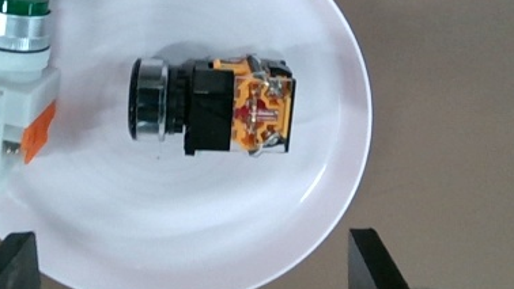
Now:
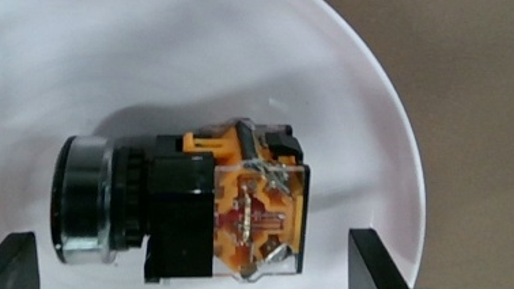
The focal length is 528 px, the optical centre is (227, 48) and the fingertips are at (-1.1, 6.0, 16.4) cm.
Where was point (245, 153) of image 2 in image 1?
[254, 70]
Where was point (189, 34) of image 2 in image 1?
out of view
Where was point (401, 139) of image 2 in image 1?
[358, 75]
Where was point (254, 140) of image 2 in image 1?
[260, 66]
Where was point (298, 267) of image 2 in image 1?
[286, 149]
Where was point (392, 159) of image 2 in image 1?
[351, 88]
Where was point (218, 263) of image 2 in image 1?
[233, 143]
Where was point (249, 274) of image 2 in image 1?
[254, 151]
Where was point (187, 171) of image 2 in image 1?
[217, 79]
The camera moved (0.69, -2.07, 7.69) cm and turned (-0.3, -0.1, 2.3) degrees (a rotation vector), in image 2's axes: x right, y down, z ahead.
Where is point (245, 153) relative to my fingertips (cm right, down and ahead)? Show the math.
In image 1: (254, 70)
Lens distortion: small
With the camera's turn undone = (254, 70) rotated by (0.3, 0.1, -2.3) degrees = (256, 66)
Disparity in y = 66 - 153 = -87 px
Pixels from centre = 66 - 48 = 18 px
Depth = (focal length * move down - pixels from centre * move ahead) / disparity = (528 * (-2.07) - 18 * 7.69) / (-87) = (-1092.96 - 138.42) / (-87) = -1231.38 / (-87) = 14.2 cm
Right of the camera = (x - centre x) * depth / focal length = (245 - 227) * 14.2 / 528 = 0.5 cm
Down from the camera = (y - centre y) * depth / focal length = (153 - 48) * 14.2 / 528 = 2.8 cm
From the fingertips = (right, down, depth) - fingertips = (0.5, 2.8, 14.2) - (-1.1, 6.0, 16.4) = (1.6, -3.2, -2.2) cm
Between the fingers? no
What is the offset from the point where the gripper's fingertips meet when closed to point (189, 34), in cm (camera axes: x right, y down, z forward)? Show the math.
In image 1: out of view, so can't triangulate
Estimated depth: about 15.6 cm
Right of the camera = (x - centre x) * depth / focal length = (189 - 227) * 15.6 / 528 = -1.1 cm
Down from the camera = (y - centre y) * depth / focal length = (34 - 48) * 15.6 / 528 = -0.4 cm
From the fingertips = (right, down, depth) - fingertips = (-1.1, -0.4, 15.6) - (-1.1, 6.0, 16.4) = (0.0, -6.4, -0.8) cm
Between the fingers? no
